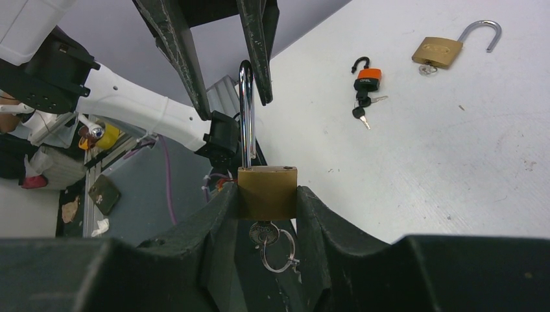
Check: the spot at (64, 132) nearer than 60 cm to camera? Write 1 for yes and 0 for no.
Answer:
0
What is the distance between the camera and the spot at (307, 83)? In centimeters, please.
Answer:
63.8 cm
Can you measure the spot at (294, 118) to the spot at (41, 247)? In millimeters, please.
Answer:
594 mm
